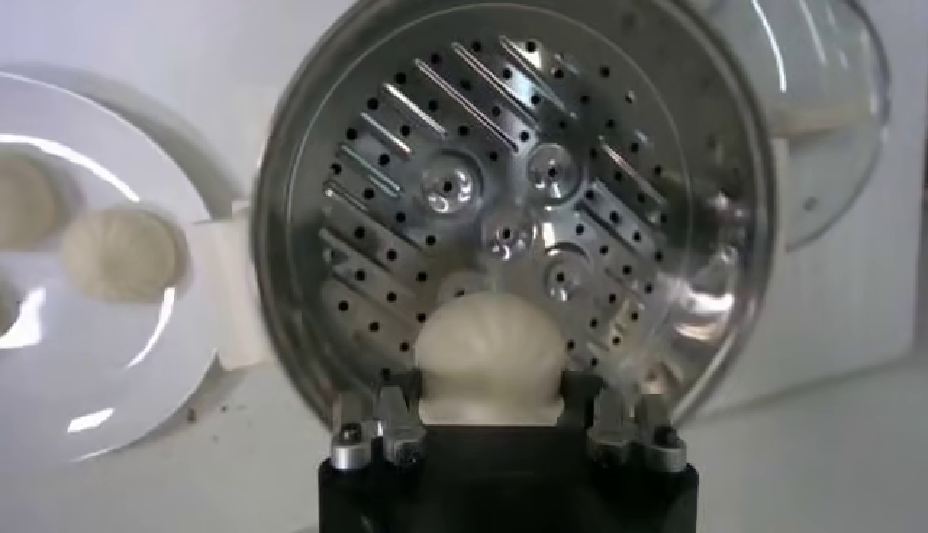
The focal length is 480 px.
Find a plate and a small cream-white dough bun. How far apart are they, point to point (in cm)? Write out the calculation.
Plate: at (105, 364), depth ≈ 41.3 cm
Small cream-white dough bun: at (121, 254), depth ≈ 39.5 cm
Difference in the image plane ≈ 10.0 cm
Depth difference = 41.3 − 39.5 = 1.8 cm
Straight-line distance = √(difference in the image plane² + depth difference²) = √(10.0² + 1.8²) = 10.2 cm
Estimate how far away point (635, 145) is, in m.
0.324
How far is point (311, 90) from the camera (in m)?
0.244
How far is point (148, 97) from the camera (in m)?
0.382
